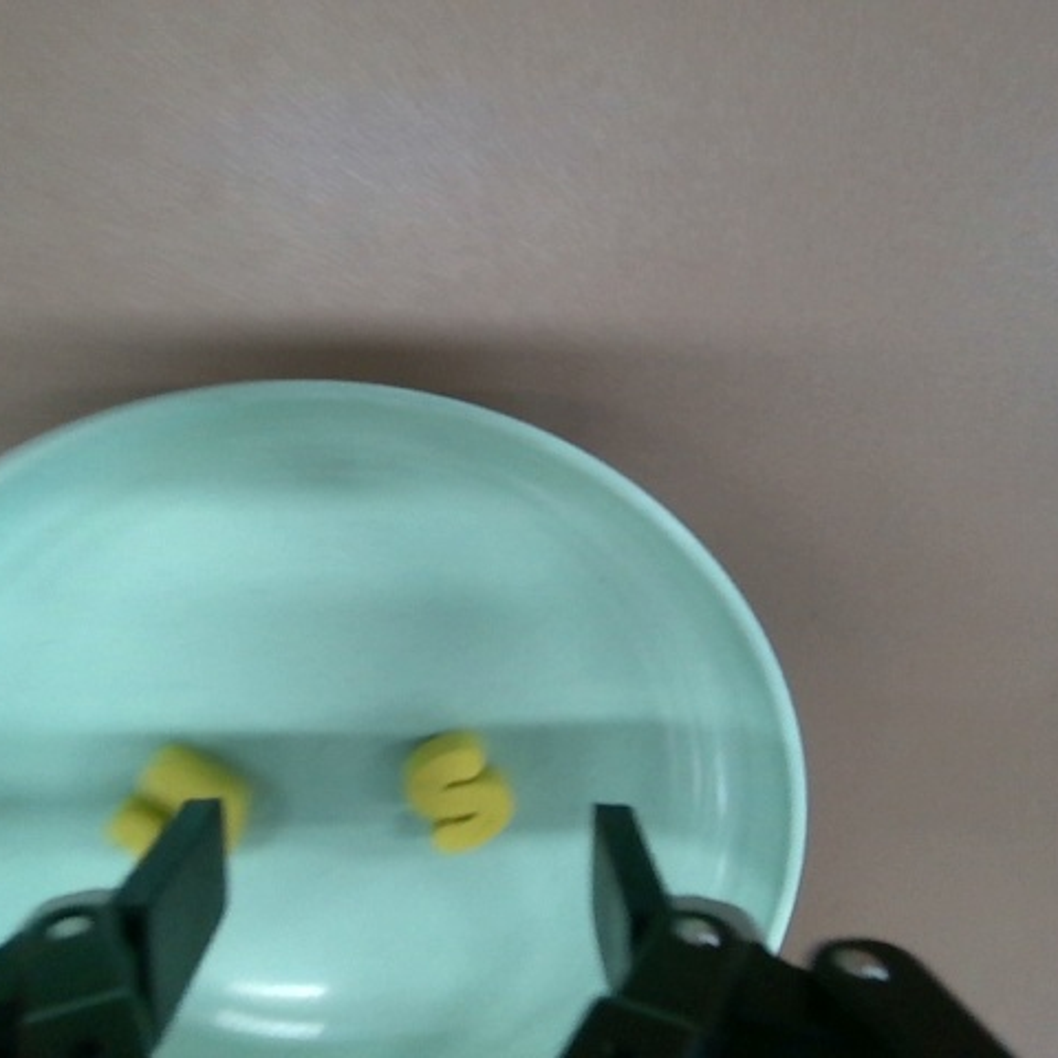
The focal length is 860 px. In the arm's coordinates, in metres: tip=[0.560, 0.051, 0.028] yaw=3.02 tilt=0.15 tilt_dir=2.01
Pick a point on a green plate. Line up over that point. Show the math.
Green plate: pixel (1, 574)
Where the gripper would land: (411, 786)
Offset right in the image: about -0.078 m
Offset up in the image: about 0.051 m
Image right, in the arm's axes = (cos(yaw), sin(yaw)) = (cos(3.02), sin(3.02)) = (-0.993, 0.121)
Image up, in the arm's axes = (-sin(yaw), cos(yaw)) = (-0.121, -0.993)
Move = offset right * image right + offset up * image up = -0.078 * (-0.993, 0.121) + 0.051 * (-0.121, -0.993) = (0.071, -0.060) m
New position = tip + move = (0.560, 0.051) + (0.071, -0.060) = (0.631, -0.009) m
Length of the move = sqrt(0.071^2 + (-0.060)^2) = 0.093 m
Lined up already (within 0.02 m)? 0.093 >= 0.02, so no
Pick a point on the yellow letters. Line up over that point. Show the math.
Yellow letters: pixel (459, 787)
Where the gripper would land: (411, 786)
Offset right in the image: about 0.010 m
Offset up in the image: about 0.000 m
Image right, in the arm's axes = (cos(yaw), sin(yaw)) = (cos(3.02), sin(3.02)) = (-0.993, 0.121)
Image up, in the arm's axes = (-sin(yaw), cos(yaw)) = (-0.121, -0.993)
Move = offset right * image right + offset up * image up = 0.010 * (-0.993, 0.121) + 0.000 * (-0.121, -0.993) = (-0.010, 0.001) m
New position = tip + move = (0.560, 0.051) + (-0.010, 0.001) = (0.550, 0.052) m
Length of the move = sqrt((-0.010)^2 + 0.001^2) = 0.010 m
Lined up already (within 0.02 m)? 0.010 < 0.02, so yes
